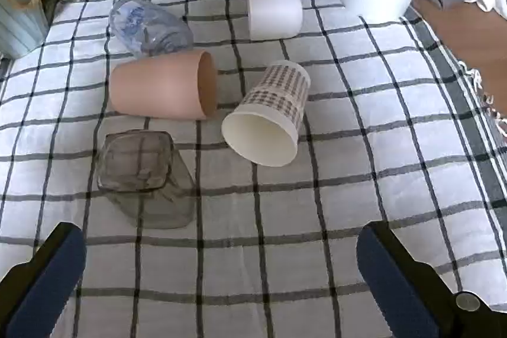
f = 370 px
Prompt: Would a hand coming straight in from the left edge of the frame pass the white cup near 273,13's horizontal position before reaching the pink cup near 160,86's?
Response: No.

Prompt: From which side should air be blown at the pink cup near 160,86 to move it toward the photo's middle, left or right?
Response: Left.

